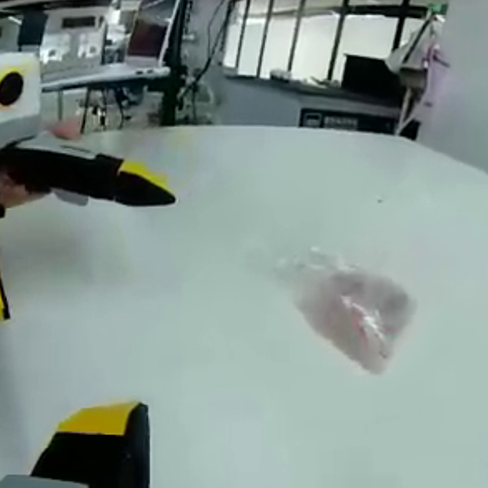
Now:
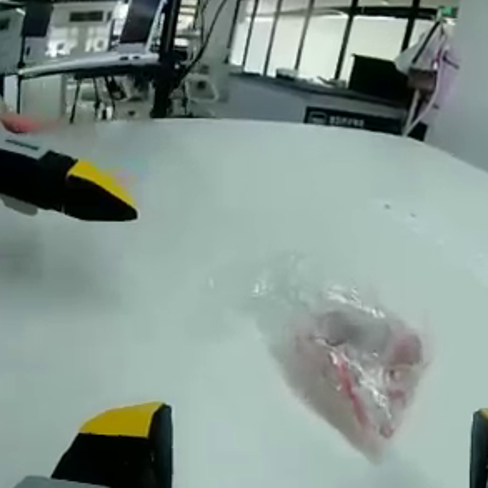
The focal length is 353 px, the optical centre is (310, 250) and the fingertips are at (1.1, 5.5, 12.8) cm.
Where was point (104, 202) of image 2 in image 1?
[150, 192]
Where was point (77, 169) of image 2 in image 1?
[126, 166]
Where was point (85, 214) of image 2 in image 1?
[134, 201]
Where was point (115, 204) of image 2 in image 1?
[160, 193]
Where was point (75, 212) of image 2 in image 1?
[125, 200]
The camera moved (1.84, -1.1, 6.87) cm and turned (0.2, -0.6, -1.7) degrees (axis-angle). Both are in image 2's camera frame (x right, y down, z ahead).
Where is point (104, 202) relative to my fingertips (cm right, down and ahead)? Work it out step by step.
In image 1: (150, 192)
Lens distortion: too large to triangulate
Depth ~ 18.0 cm
Right of the camera ~ -12.1 cm
Down from the camera ~ -2.8 cm
From the fingertips = (right, down, depth) - fingertips = (-12.1, -2.8, 18.0) - (1.1, 5.5, 12.8) = (-13.2, -8.3, 5.2) cm
Would the fingertips close on that exact spot? no
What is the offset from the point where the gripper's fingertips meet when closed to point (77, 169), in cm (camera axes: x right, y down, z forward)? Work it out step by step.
In image 1: (126, 166)
Lens distortion: too large to triangulate
Depth ~ 17.4 cm
Right of the camera ~ -14.0 cm
Down from the camera ~ -4.9 cm
From the fingertips = (right, down, depth) - fingertips = (-14.0, -4.9, 17.4) - (1.1, 5.5, 12.8) = (-15.1, -10.4, 4.6) cm
Would the fingertips close on that exact spot? no
